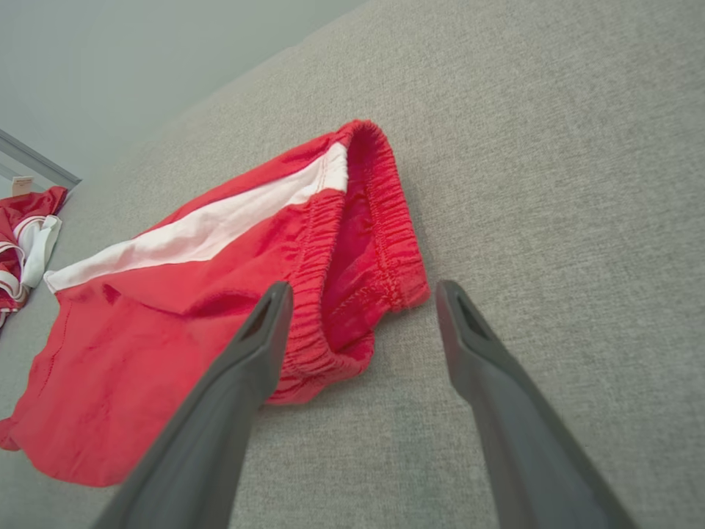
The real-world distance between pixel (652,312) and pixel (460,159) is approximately 10 centimeters.
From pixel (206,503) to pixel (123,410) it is 19 centimeters.
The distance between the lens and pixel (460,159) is 18 centimeters.
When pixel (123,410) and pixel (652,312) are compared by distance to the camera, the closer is pixel (652,312).
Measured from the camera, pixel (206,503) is 6 centimeters away.
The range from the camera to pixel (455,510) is 13 centimeters.
